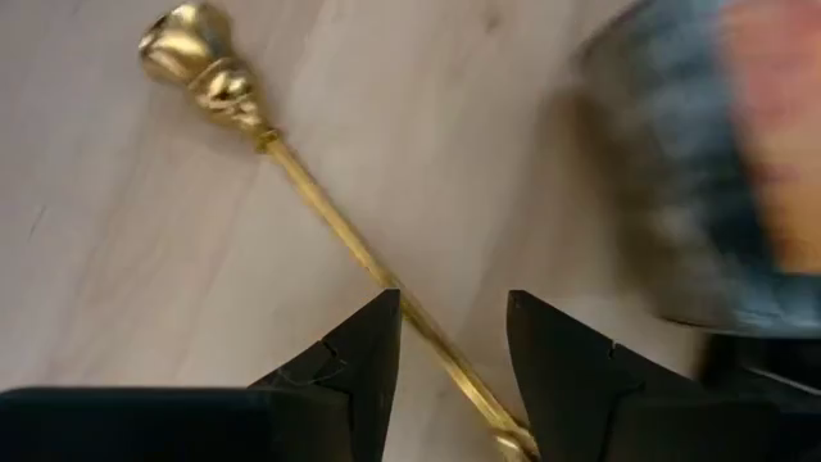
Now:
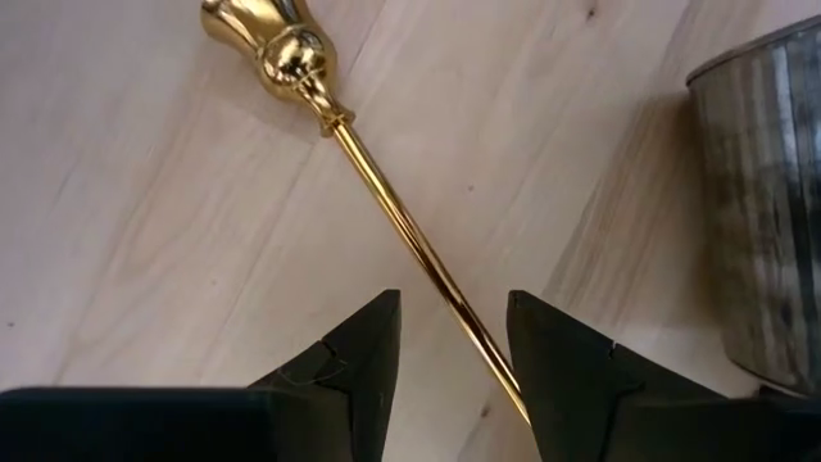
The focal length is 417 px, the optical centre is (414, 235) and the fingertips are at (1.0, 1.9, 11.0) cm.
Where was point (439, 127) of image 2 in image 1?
[368, 138]
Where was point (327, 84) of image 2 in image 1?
[257, 106]
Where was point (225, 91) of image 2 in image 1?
[174, 129]
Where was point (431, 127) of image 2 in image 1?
[361, 139]
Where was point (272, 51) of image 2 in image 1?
[203, 84]
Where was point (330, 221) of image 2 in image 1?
[277, 231]
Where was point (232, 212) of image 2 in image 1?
[189, 232]
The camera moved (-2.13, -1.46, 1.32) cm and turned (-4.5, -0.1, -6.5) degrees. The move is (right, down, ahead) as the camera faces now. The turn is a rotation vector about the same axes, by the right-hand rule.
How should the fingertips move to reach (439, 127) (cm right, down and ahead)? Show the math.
Same point in image 1: (368, 138)
Lens distortion: small
Corrected for the turn = (368, 138) rotated by (4.5, 0.1, 6.5) degrees = (381, 98)
Parallax in x = 381 - 439 = -58 px
Pixels from centre = 381 - 414 = -33 px
Depth = (focal length * move right - pixels from centre * move ahead) / parallax = (417 * (-2.13) - (-33) * 1.32) / (-58) = (-888.21 - (-43.56)) / (-58) = -844.65 / (-58) = 14.6 cm
Right of the camera = (x - centre x) * depth / focal length = (439 - 414) * 14.6 / 417 = 0.9 cm
Down from the camera = (y - centre y) * depth / focal length = (127 - 235) * 14.6 / 417 = -3.8 cm
From the fingertips = (right, down, depth) - fingertips = (0.9, -3.8, 14.6) - (1.0, 1.9, 11.0) = (-0.1, -5.7, 3.6) cm
Between the fingers? no
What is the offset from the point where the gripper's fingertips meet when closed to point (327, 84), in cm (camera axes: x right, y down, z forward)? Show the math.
Same point in image 1: (257, 106)
Lens distortion: small
Corrected for the turn = (257, 106) rotated by (4.5, 0.1, 6.5) degrees = (271, 52)
Parallax in x = 271 - 327 = -56 px
Pixels from centre = 271 - 414 = -143 px
Depth = (focal length * move right - pixels from centre * move ahead) / parallax = (417 * (-2.13) - (-143) * 1.32) / (-56) = (-888.21 - (-188.76)) / (-56) = -699.45 / (-56) = 12.5 cm
Right of the camera = (x - centre x) * depth / focal length = (327 - 414) * 12.5 / 417 = -2.6 cm
Down from the camera = (y - centre y) * depth / focal length = (84 - 235) * 12.5 / 417 = -4.5 cm
From the fingertips = (right, down, depth) - fingertips = (-2.6, -4.5, 12.5) - (1.0, 1.9, 11.0) = (-3.6, -6.4, 1.5) cm
Between the fingers? no
